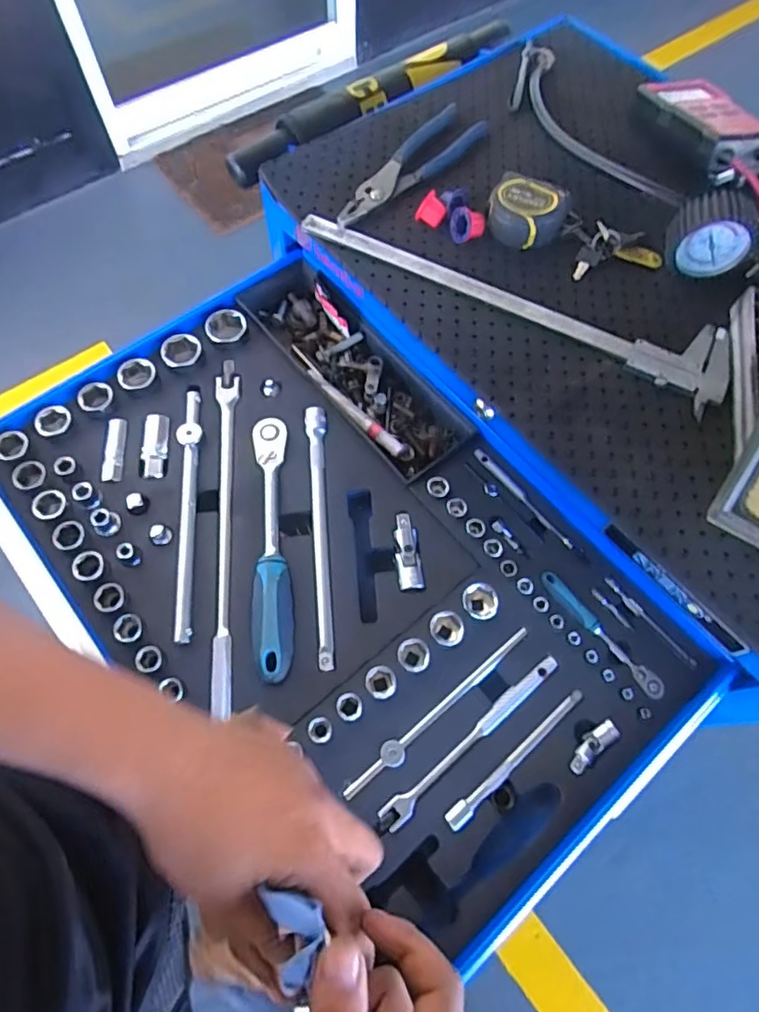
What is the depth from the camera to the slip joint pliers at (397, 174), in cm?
57.8
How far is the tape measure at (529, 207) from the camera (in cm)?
54.4
